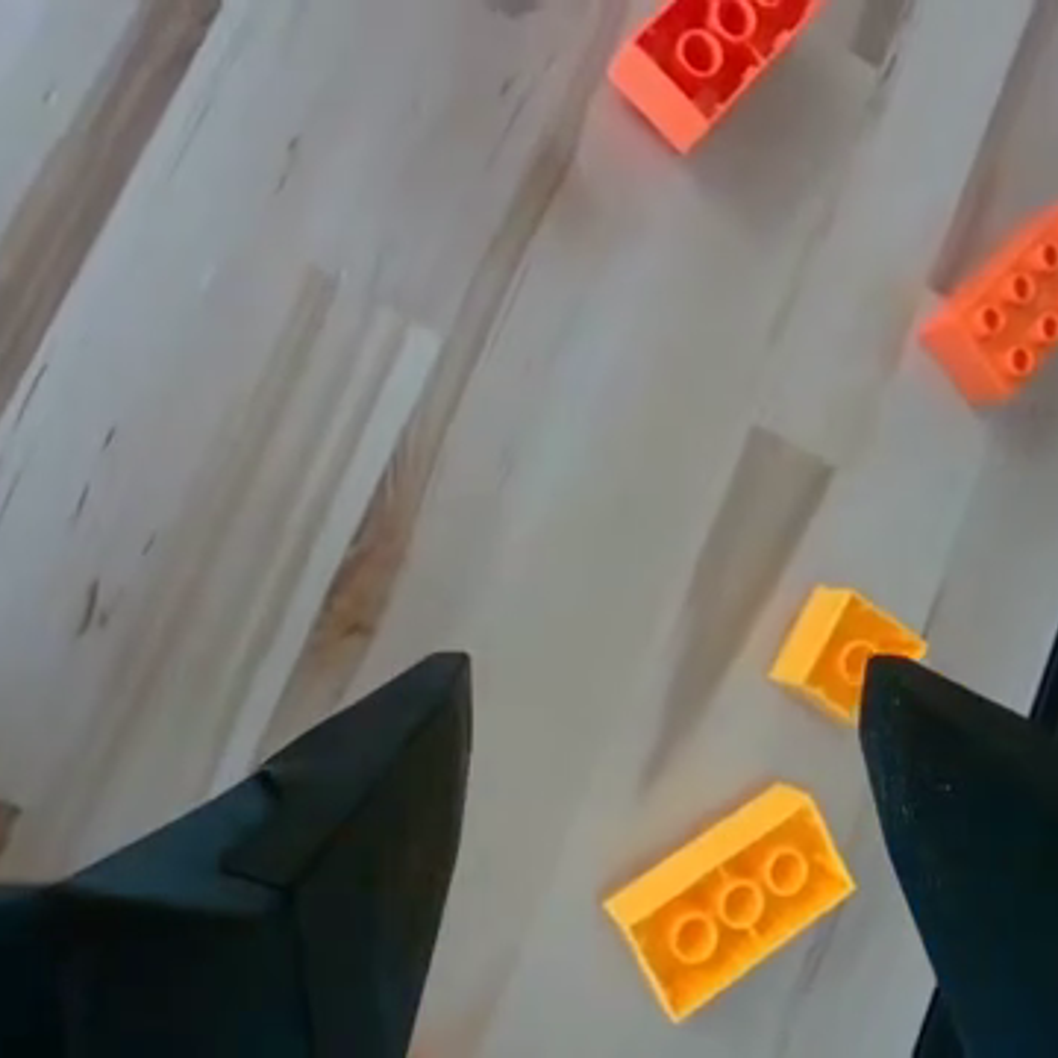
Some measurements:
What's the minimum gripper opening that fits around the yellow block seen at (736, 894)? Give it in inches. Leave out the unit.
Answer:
1.5
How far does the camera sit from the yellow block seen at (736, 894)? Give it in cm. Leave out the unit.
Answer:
26.5
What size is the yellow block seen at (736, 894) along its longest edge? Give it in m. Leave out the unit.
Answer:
0.064
